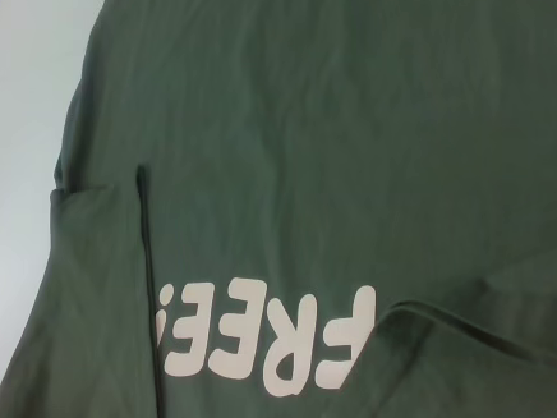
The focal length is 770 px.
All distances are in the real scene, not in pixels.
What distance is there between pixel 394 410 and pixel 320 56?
0.204 meters

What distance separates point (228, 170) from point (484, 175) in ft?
0.580

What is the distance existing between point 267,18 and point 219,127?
0.249 feet

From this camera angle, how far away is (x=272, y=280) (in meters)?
0.411

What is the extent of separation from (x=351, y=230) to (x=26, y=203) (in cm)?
36.8

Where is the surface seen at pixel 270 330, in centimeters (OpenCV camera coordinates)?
(-0.4, 6.3, 40.2)

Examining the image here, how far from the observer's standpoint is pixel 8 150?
71.7cm

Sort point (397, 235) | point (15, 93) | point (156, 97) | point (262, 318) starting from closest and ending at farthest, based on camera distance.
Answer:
point (397, 235) → point (262, 318) → point (156, 97) → point (15, 93)

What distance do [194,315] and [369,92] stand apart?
162 millimetres

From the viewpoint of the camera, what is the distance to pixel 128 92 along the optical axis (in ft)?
1.928

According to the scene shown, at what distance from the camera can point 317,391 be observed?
0.369m

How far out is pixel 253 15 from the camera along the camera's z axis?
1.644 feet

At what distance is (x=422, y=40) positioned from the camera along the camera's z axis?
0.389m

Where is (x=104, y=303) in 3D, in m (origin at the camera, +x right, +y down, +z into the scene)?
(-0.115, 0.062, 0.514)

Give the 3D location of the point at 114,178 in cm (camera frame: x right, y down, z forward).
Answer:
(-11.9, -2.2, 55.8)

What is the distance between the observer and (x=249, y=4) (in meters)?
0.509

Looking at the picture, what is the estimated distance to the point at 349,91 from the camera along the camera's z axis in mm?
415

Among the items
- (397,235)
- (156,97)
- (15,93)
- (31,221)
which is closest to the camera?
(397,235)

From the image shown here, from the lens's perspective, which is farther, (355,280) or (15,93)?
(15,93)

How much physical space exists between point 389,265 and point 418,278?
0.060ft

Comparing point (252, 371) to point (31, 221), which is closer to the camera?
point (252, 371)

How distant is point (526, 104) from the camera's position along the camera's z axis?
1.098ft
